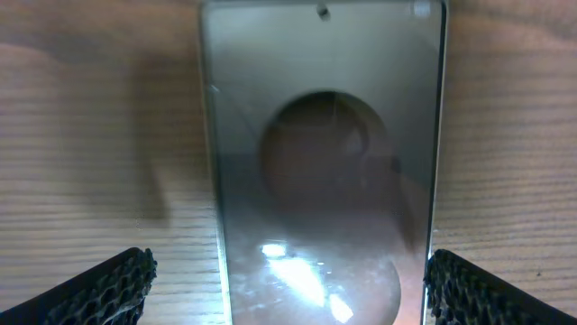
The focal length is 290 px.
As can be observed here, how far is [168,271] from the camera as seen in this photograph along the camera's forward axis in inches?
4.58

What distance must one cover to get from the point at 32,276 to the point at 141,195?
0.186 ft

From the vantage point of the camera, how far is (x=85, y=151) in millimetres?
105

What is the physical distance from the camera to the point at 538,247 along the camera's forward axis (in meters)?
0.12

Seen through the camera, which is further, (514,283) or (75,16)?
(514,283)

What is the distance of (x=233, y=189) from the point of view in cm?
11.0

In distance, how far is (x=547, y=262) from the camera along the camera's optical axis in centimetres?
12.2

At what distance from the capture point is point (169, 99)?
102 millimetres

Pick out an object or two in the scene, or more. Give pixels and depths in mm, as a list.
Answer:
- phone (325,181): 111 mm
- table (90,135): 104 mm

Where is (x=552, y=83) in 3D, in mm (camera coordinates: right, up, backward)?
(96, 29, -106)

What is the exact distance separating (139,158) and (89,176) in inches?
0.79

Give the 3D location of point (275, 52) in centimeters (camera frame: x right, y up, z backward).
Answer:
(-0.5, 3.8, -10.0)

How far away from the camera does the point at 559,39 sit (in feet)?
0.34

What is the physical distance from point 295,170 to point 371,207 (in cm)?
3.3

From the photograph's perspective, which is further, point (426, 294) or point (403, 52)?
point (426, 294)

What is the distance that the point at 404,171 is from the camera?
0.365 ft

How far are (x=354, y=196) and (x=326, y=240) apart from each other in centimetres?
2.1

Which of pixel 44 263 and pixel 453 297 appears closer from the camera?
pixel 453 297
